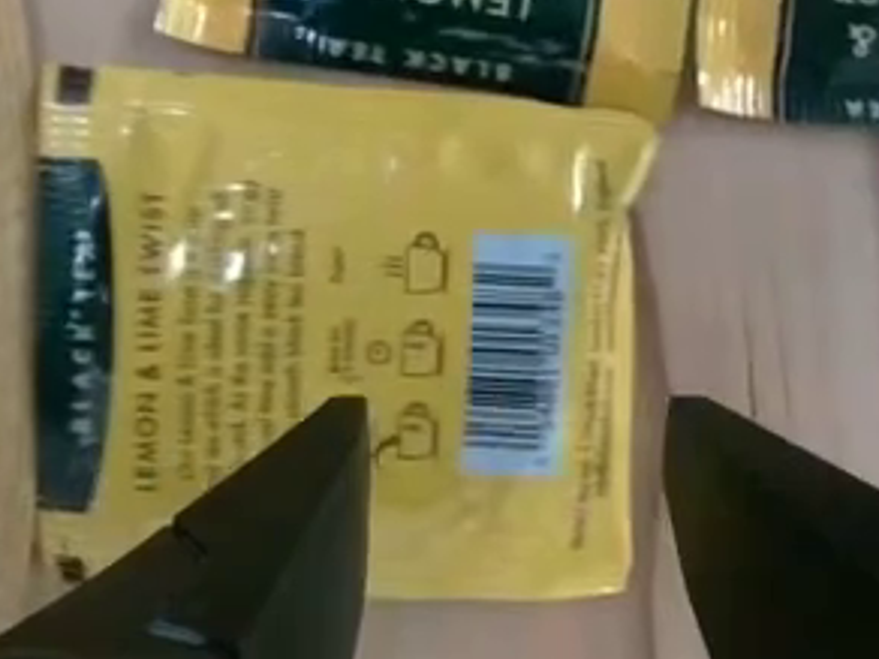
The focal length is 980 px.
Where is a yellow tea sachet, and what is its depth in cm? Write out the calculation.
Pixel: (317, 242)
Edge pixels: (39, 322), (631, 353)
Apparent size = sqrt((631 - 39)**2 + (353 - 322)**2) = 593 px
True size ~ 7.3 cm
Distance from the camera = focal length * true size / apparent size = 980 * 7.3 / 593 = 12.1 cm
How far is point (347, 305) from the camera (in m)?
0.12
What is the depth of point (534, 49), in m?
0.12
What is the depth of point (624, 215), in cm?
12.1
